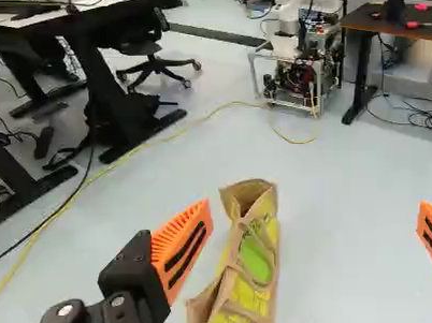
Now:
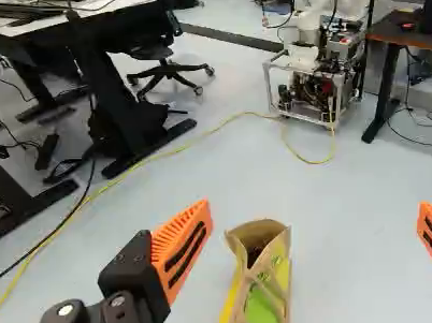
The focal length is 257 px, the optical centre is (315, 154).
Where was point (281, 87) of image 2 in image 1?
[265, 77]
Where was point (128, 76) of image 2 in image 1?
[117, 72]
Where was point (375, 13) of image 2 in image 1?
[349, 6]
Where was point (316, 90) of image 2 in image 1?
[298, 78]
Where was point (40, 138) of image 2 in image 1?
[36, 130]
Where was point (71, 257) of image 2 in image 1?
[76, 231]
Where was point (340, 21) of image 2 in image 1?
[318, 15]
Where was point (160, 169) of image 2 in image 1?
[155, 154]
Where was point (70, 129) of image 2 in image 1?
[63, 122]
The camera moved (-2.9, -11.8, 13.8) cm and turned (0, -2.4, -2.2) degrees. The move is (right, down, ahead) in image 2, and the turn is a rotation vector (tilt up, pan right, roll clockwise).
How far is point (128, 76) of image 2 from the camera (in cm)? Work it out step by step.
Match in image 1: (117, 72)
Lens distortion: small
Corrected for the turn = (117, 72) rotated by (0, 2.4, 2.2) degrees = (137, 67)
Parallax in x = 137 - 128 = 9 px, too small to triangulate
Depth ≈ 215.4 cm
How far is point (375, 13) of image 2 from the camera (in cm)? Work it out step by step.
Match in image 1: (349, 6)
Lens distortion: small
Corrected for the turn = (349, 6) rotated by (0, 2.4, 2.2) degrees = (366, 7)
Parallax in x = 366 - 375 = -9 px, too small to triangulate
Depth ≈ 165.2 cm
